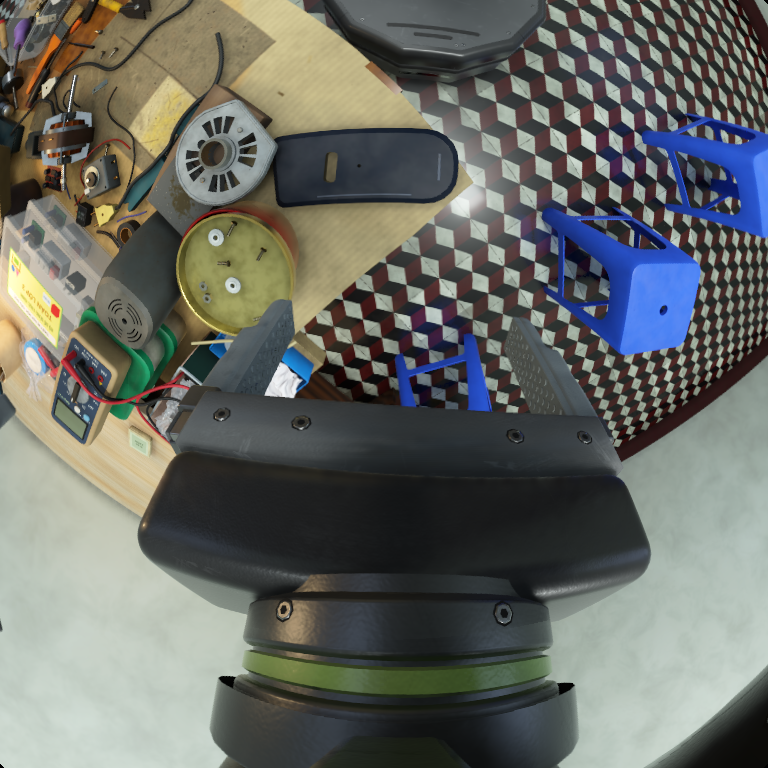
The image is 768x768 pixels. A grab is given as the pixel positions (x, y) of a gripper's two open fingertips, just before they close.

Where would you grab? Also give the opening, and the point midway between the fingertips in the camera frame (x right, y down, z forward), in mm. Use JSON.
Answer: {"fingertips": [[98, 150], [107, 203]], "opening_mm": 83, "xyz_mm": [-383, -283, 258]}

